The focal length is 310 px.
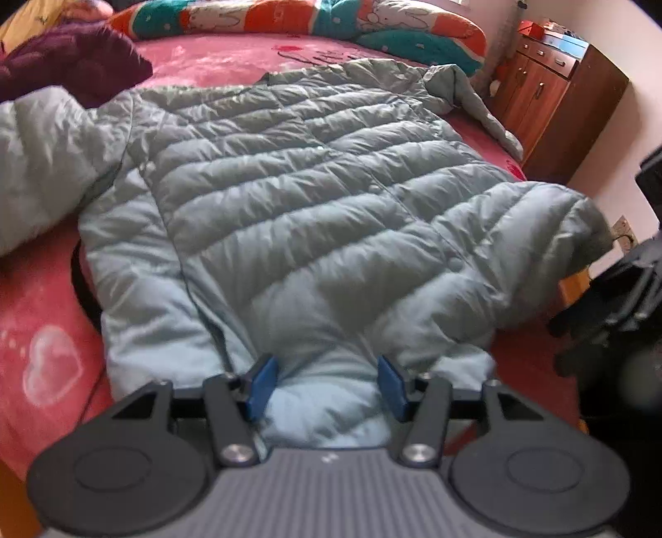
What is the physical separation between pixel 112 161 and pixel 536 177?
64.02 inches

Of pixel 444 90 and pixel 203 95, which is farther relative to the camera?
pixel 444 90

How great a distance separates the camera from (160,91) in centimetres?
25.7

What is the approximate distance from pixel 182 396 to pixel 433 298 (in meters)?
0.139

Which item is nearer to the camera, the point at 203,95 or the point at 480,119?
the point at 203,95

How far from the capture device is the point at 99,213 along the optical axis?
0.625 feet

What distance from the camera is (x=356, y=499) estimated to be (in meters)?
0.047

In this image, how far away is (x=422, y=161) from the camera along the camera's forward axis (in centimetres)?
24.7

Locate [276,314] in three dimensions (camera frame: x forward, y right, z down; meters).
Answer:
(0.159, -0.029, 0.013)

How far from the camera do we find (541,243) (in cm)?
17.8

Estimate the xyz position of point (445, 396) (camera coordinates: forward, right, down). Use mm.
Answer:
(86, 35, 33)

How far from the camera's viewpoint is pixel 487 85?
5.325 ft

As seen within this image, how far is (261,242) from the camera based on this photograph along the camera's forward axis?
0.177 metres

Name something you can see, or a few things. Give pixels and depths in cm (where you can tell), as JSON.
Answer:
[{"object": "pink bed", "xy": [45, 331]}, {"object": "wooden cabinet", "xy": [558, 103], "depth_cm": 88.3}, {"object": "rolled bright quilt", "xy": [289, 16]}, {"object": "purple garment", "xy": [70, 62]}]

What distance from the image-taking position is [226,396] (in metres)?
0.084

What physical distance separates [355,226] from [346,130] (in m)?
0.153

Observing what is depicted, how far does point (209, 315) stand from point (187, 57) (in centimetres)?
66.3

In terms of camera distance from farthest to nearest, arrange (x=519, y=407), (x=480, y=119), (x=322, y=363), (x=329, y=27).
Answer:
(x=329, y=27), (x=480, y=119), (x=322, y=363), (x=519, y=407)
